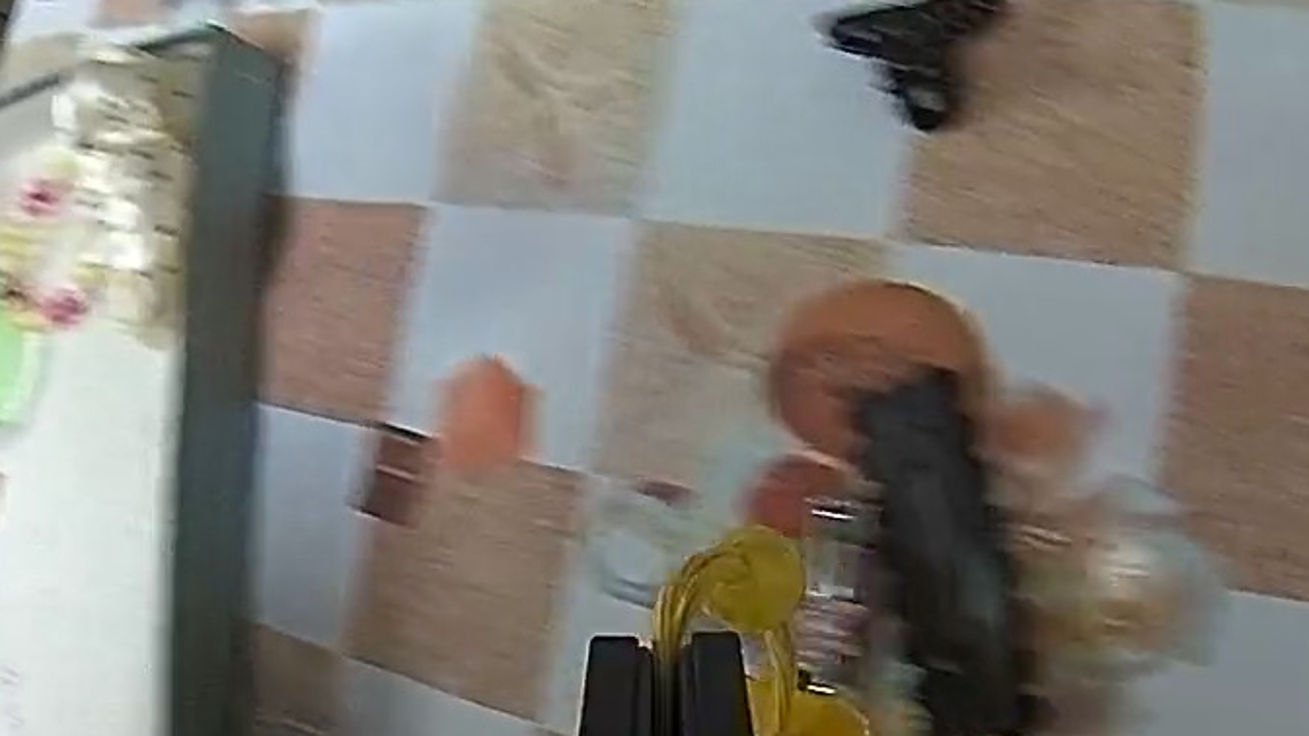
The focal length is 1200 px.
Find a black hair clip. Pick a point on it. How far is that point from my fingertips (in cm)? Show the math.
Where the fingertips would meet: pixel (661, 705), depth ~ 12.9 cm
Black hair clip: pixel (914, 41), depth ~ 25.6 cm
Ahead = object depth - fingertip depth = 25.6 - 12.9 = 12.7 cm
Right of the fingertips ~ 5.7 cm
Down from the fingertips ~ -11.1 cm
Distance = sqrt(ahead**2 + right**2 + down**2) = sqrt(12.7**2 + 5.7**2 + (-11.1)**2) = 17.8 cm
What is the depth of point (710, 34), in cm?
29.8
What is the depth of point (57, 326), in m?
0.392
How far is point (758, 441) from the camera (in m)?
0.275
